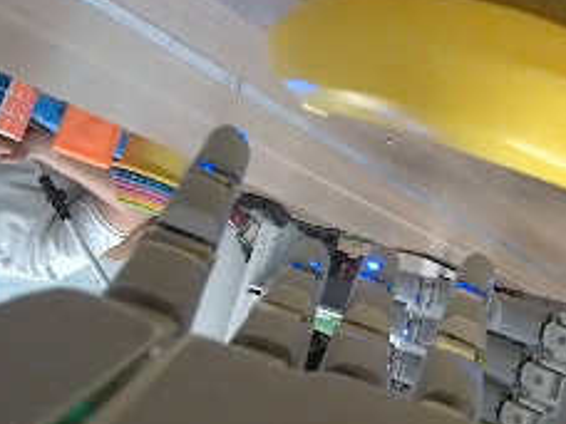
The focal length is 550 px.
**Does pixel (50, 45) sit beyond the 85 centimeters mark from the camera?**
nope

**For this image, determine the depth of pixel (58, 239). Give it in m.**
around 1.332 meters

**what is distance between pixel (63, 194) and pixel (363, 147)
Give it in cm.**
around 113.1 centimeters

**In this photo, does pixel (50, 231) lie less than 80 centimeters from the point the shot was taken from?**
nope

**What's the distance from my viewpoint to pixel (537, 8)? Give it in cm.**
around 12.6 centimeters

